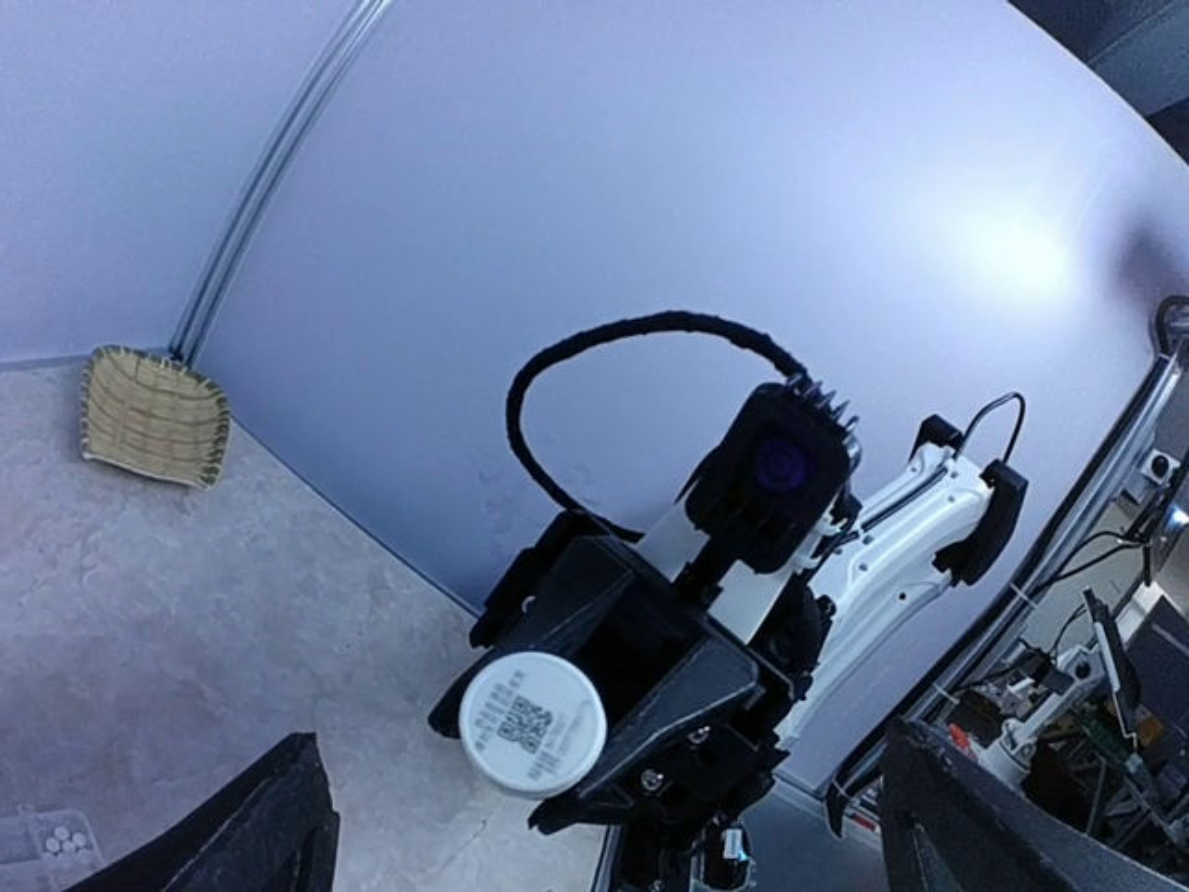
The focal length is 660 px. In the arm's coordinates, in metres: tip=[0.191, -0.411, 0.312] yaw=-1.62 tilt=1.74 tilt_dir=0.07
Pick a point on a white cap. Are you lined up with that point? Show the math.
White cap: pixel (530, 716)
Where the gripper would land if it went straight down: (569, 810)
Offset right in the picture ≈ -0.011 m
Offset up in the picture ≈ 0.013 m
Picture right, in the arm's axes = (cos(yaw), sin(yaw)) = (cos(-1.62), sin(-1.62)) = (-0.049, -0.999)
Picture up, in the arm's axes = (-sin(yaw), cos(yaw)) = (0.999, -0.049)
Move = offset right × picture right + offset up × picture up = -0.011 × (-0.049, -0.999) + 0.013 × (0.999, -0.049) = (0.014, 0.010) m
Target = tip + move = (0.191, -0.411) + (0.014, 0.010) = (0.205, -0.401) m
Distance to move = √(0.014² + 0.010²) = 0.017 m
Lined up (within 0.02 m)? 0.017 < 0.02, so yes
